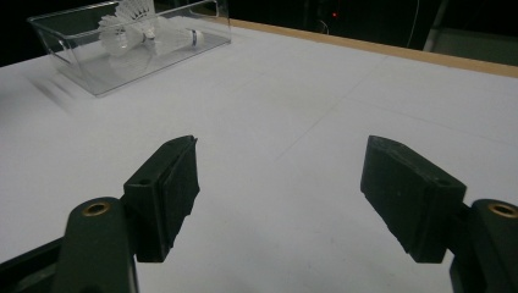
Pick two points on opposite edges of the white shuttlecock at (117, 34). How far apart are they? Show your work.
Actual size ≈ 3.5 cm
Opposite edges: (105, 47), (125, 26)
Apparent size = √((125 - 105)² + (47 - 26)²) = 29 px
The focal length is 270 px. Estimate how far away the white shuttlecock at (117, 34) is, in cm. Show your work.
Distance = focal length × actual size / apparent size = 270 × 3.5 / 29 = 32.6 cm
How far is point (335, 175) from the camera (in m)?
0.21
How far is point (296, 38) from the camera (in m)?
0.47
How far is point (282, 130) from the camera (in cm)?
26.3
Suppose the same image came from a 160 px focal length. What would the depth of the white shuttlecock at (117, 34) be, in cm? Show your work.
Distance = focal length × actual size / apparent size = 160 × 3.5 / 29 = 19.3 cm
